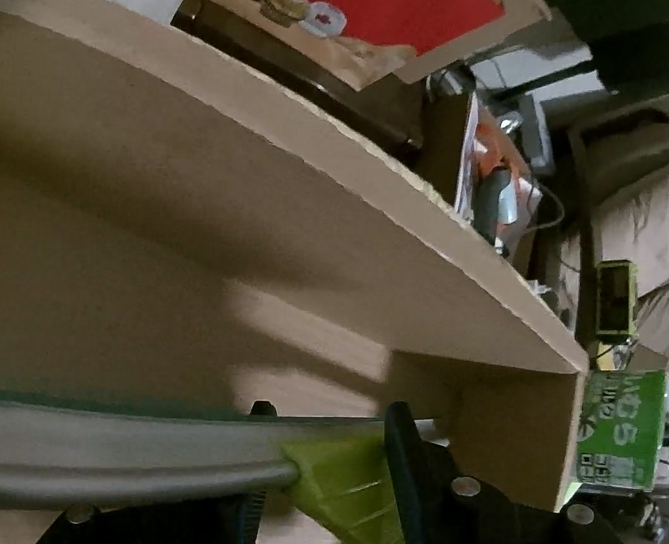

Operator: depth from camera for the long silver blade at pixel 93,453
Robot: 53 mm.
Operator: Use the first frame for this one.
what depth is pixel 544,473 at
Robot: 166 mm.
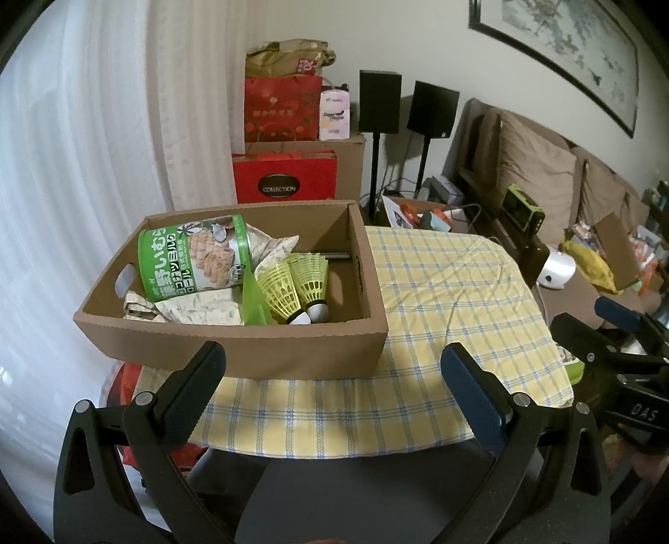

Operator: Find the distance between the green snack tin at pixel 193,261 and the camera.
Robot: 272 mm.
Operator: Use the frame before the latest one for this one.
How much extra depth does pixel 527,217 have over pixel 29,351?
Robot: 661 mm.
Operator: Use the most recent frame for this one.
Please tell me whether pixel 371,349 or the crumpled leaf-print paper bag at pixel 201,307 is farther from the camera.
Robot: The crumpled leaf-print paper bag at pixel 201,307.
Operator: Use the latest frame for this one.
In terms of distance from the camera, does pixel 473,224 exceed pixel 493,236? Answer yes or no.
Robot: Yes.
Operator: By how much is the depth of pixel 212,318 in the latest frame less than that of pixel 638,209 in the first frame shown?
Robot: 480 mm.
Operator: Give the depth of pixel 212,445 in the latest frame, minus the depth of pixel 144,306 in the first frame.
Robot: 55 mm.
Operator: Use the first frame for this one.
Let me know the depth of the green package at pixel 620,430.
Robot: 205 mm.
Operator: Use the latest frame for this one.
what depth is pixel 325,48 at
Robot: 569 mm.
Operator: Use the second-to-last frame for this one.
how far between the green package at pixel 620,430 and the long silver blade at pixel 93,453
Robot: 301 mm.
